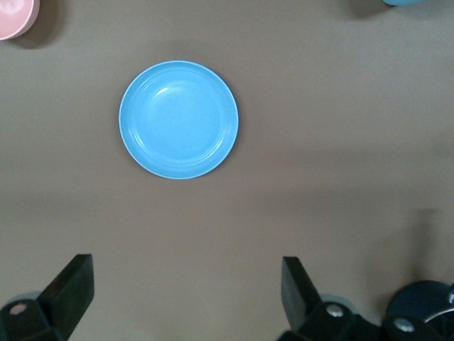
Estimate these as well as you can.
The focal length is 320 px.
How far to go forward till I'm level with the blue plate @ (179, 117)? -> Around 40.0cm forward.
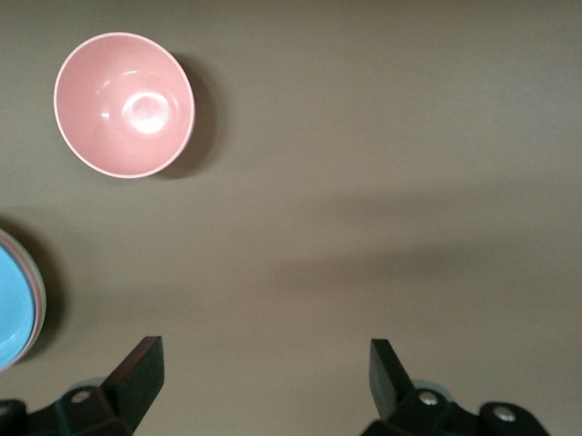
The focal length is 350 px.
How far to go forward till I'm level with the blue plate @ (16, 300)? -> Around 24.7cm forward.
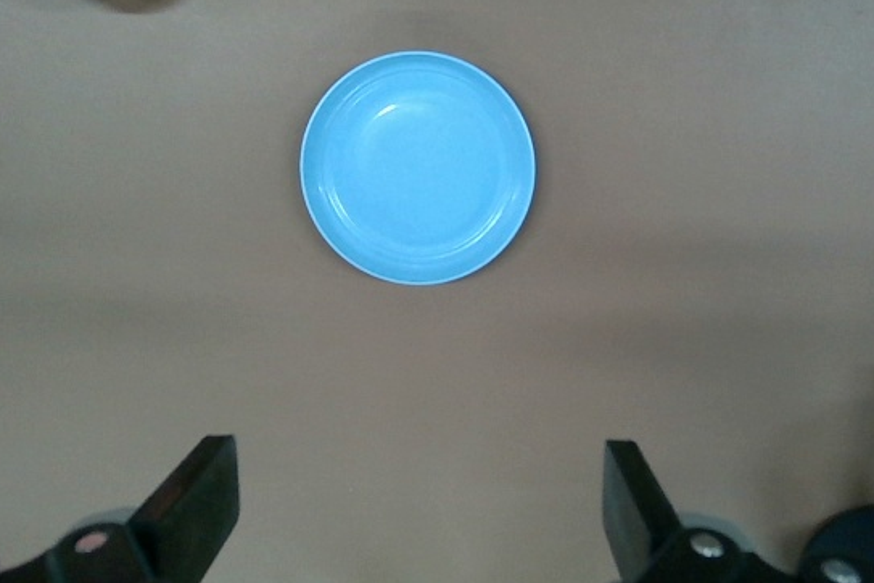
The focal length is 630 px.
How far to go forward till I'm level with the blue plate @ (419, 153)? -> Around 39.2cm forward.
